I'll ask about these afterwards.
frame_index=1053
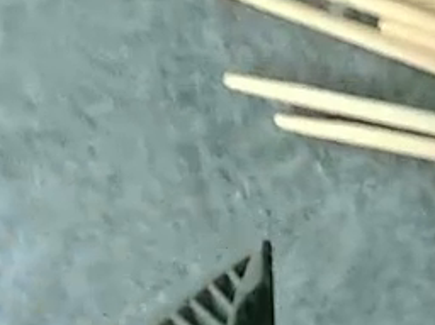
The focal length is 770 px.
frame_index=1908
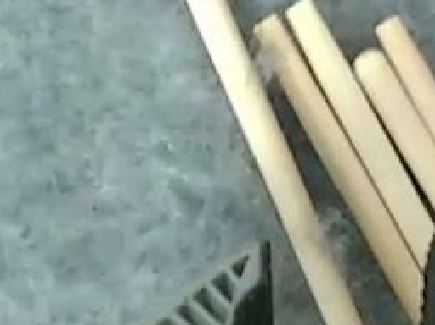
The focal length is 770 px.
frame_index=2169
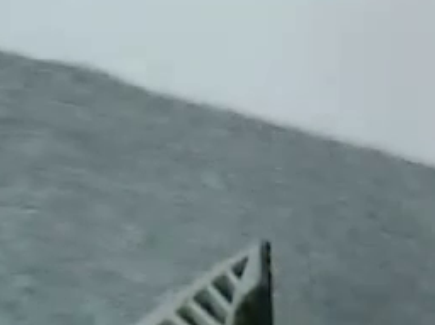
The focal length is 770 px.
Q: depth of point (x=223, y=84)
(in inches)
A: 17.5
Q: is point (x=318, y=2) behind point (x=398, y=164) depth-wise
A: no
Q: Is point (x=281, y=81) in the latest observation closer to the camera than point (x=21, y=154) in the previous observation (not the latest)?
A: no
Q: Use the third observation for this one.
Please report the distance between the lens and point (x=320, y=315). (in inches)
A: 15.8
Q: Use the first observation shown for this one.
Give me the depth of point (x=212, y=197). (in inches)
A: 9.4
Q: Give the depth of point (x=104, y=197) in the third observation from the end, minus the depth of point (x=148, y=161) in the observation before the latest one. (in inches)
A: 4.7
